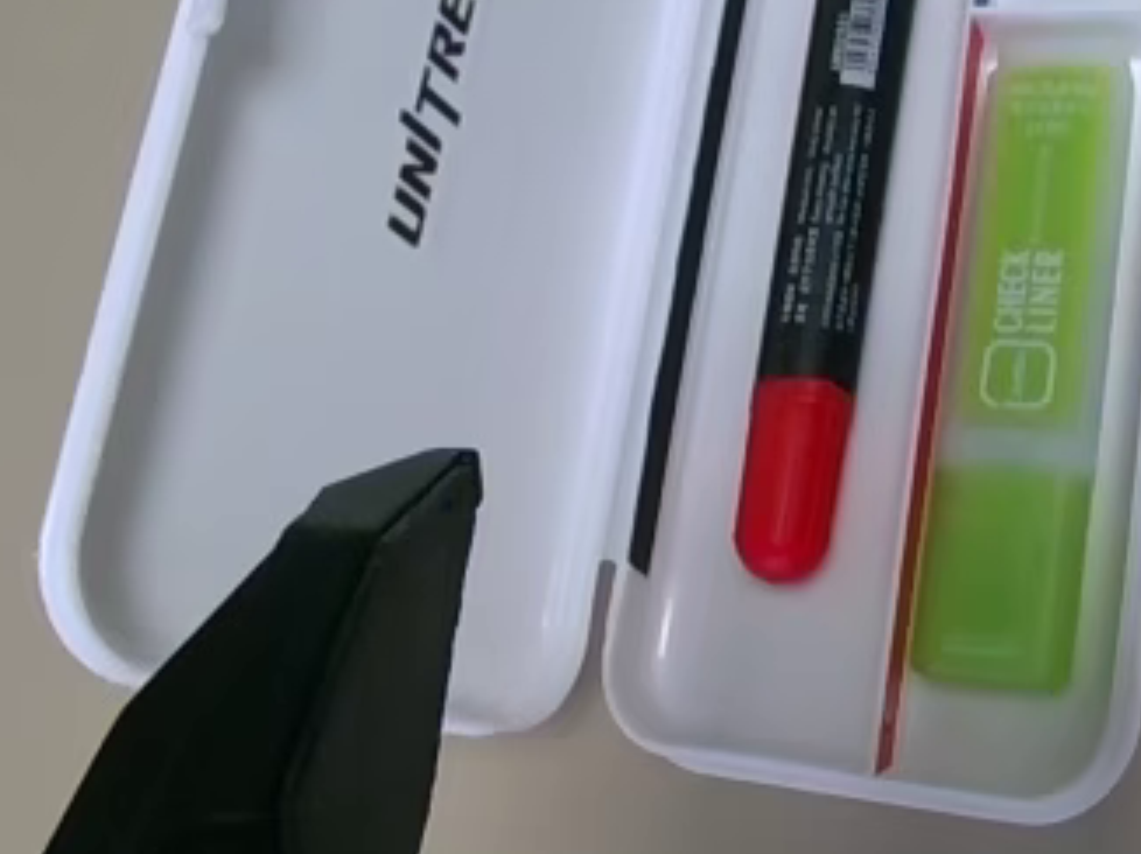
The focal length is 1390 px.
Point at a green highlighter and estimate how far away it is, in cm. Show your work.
Pixel: (1020, 439)
Edge pixels: (988, 686), (1057, 66)
Size in pixels = sqrt((1057 - 988)**2 + (686 - 66)**2) = 624 px
Actual size ~ 10.6 cm
Depth = focal length * actual size / size in pixels = 1390 * 10.6 / 624 = 23.6 cm
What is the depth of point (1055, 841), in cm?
21.3
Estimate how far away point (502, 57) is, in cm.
23.2
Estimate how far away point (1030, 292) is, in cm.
22.5
